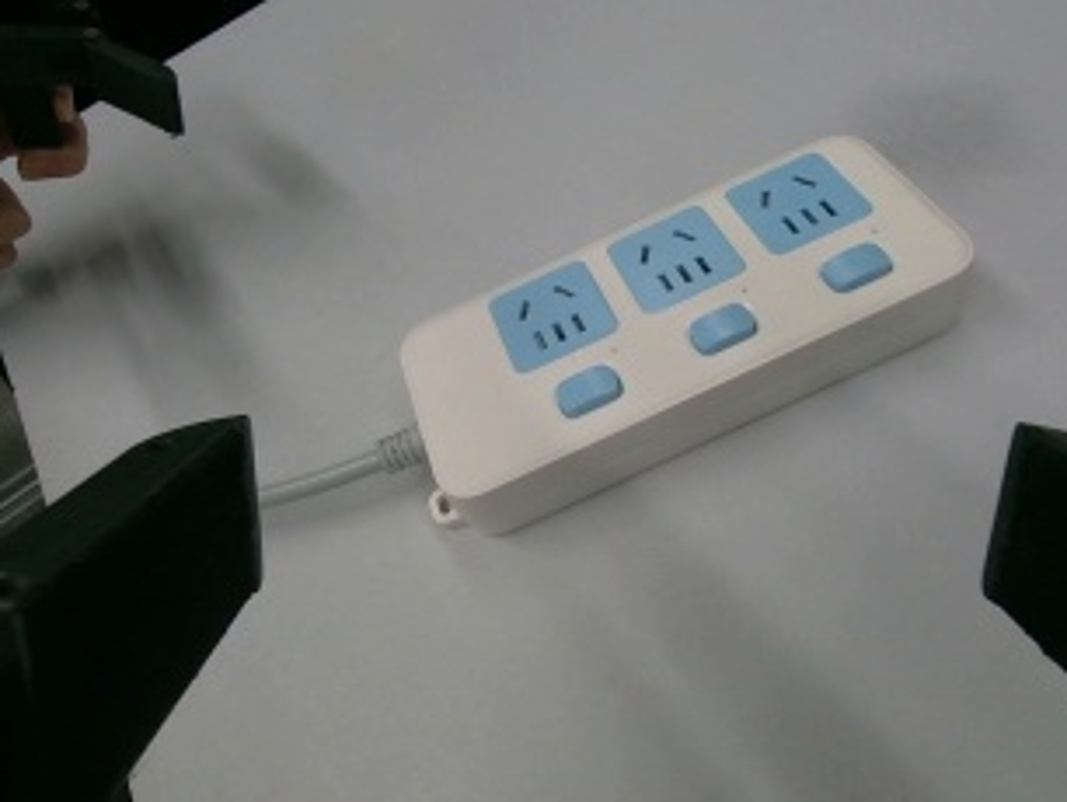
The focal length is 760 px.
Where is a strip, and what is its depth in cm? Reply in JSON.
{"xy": [685, 326], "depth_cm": 22.2}
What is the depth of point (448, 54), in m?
0.401
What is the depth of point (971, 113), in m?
0.277
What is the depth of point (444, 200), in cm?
33.2
